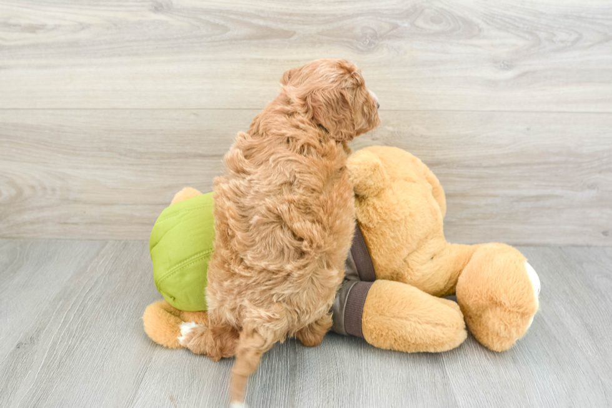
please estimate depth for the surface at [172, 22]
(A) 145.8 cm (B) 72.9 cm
B
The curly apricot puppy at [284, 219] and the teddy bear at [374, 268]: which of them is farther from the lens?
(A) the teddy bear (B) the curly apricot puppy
A
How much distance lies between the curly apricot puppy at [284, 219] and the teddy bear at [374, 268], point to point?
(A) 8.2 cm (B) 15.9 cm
B
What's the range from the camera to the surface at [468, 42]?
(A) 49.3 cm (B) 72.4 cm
B
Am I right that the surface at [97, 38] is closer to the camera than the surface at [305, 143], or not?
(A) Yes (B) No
B
